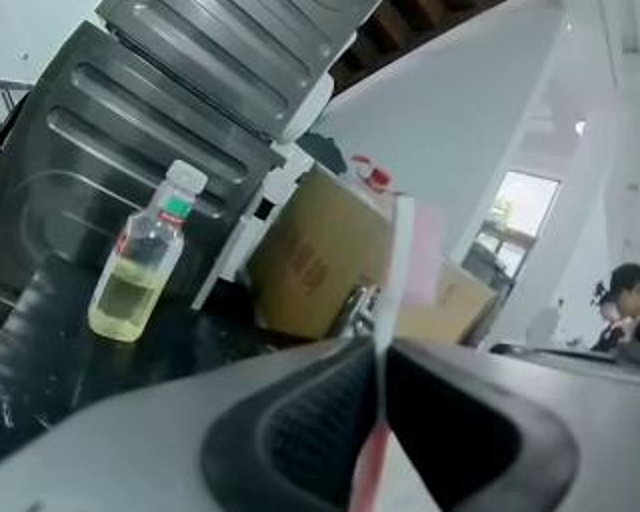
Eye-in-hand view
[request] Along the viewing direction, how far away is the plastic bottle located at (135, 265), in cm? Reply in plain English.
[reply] Seen from the camera, the plastic bottle located at (135, 265) lies at a depth of 30.4cm.
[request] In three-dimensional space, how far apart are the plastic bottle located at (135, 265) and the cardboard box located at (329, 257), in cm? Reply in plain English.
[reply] The vector from the plastic bottle located at (135, 265) to the cardboard box located at (329, 257) has a length of 51.7cm.
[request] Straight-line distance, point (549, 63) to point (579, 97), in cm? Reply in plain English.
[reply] The real-world distance between point (549, 63) and point (579, 97) is approximately 83.4cm.
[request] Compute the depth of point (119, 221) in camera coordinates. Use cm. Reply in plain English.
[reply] In this image, the depth of point (119, 221) is roughly 59.5cm.
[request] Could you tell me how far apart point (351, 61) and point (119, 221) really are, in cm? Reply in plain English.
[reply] Point (351, 61) and point (119, 221) sit about 185.4cm from each other.
